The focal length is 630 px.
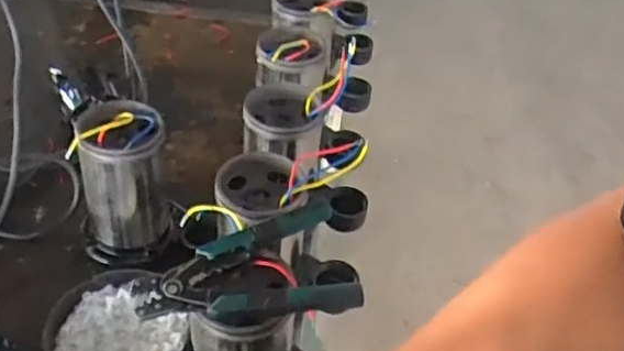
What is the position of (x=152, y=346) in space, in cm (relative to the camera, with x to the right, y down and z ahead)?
(-16.5, 17.5, 64.9)

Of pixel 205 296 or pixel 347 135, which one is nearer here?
pixel 205 296

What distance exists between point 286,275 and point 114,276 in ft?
0.819

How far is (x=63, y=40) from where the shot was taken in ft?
3.523

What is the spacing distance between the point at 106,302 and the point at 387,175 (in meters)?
1.460

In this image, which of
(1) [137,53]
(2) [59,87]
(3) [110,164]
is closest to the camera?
(3) [110,164]

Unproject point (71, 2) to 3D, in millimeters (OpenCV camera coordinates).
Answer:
(-445, -320, 1170)

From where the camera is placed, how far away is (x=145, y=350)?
2.127 feet

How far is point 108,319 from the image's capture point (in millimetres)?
670

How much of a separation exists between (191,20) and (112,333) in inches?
27.39

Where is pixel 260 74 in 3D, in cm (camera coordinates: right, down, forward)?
(-6.5, -12.8, 79.9)

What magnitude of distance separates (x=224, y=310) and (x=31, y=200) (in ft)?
1.423

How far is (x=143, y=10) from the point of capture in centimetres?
121.1

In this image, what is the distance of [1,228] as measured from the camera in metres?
0.775

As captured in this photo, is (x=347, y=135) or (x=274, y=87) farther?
(x=347, y=135)

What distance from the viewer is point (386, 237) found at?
2060mm

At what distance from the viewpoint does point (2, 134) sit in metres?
0.854

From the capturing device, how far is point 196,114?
0.974 meters

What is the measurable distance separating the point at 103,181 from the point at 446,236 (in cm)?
166.7

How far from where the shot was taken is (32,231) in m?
0.793

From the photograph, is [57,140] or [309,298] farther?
[57,140]

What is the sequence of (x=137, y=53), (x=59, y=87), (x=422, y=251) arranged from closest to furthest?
(x=59, y=87) → (x=137, y=53) → (x=422, y=251)

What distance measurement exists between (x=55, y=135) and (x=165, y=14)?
434mm
